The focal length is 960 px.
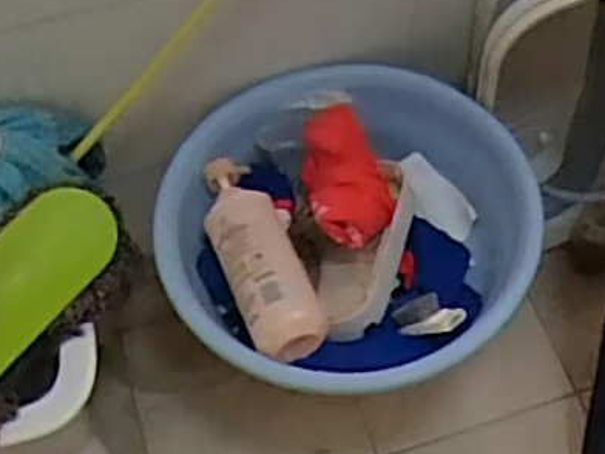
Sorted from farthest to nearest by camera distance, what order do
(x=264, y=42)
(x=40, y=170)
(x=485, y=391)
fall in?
(x=485, y=391) → (x=264, y=42) → (x=40, y=170)

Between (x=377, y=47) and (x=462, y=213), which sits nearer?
(x=462, y=213)

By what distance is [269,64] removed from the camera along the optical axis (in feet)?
4.19

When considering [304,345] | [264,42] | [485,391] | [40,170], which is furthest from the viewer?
[485,391]

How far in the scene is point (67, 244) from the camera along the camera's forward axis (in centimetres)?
105.5

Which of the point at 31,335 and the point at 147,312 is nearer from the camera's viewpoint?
the point at 31,335

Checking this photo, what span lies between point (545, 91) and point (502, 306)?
20.91 inches

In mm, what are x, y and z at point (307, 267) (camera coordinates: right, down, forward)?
(7, 46, 1105)

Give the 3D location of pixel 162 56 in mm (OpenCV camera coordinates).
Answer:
(-168, -207, 1154)

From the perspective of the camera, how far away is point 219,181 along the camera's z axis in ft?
3.84

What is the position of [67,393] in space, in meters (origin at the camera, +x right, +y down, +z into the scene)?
(-0.257, 0.181, 1.071)

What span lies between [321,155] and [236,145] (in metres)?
0.12

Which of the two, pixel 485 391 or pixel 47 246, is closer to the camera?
pixel 47 246

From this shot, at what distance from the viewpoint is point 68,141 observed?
3.707 ft

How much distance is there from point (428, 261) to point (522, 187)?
0.499ft

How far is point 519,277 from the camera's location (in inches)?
43.33

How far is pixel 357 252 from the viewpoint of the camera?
1.13 metres

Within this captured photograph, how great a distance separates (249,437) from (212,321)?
36.9 cm

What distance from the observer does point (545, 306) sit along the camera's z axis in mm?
1424

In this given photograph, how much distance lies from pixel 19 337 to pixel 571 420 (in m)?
0.77

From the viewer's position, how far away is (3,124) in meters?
1.10

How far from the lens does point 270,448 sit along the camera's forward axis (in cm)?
136.2

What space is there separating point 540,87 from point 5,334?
875 mm
